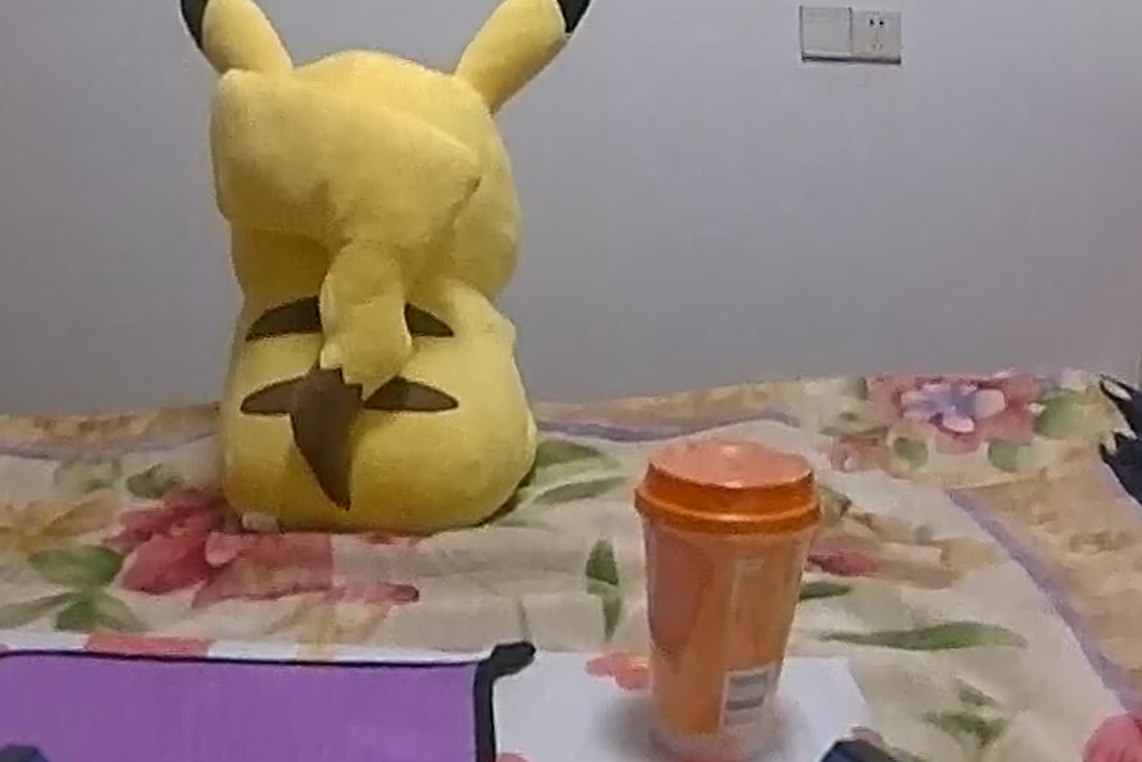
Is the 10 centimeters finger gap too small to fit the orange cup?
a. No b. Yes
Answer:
a
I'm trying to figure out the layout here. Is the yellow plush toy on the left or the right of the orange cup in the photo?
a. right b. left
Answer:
b
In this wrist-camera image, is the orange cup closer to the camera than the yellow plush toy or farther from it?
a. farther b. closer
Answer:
b
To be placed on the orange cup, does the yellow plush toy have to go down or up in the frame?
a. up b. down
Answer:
b
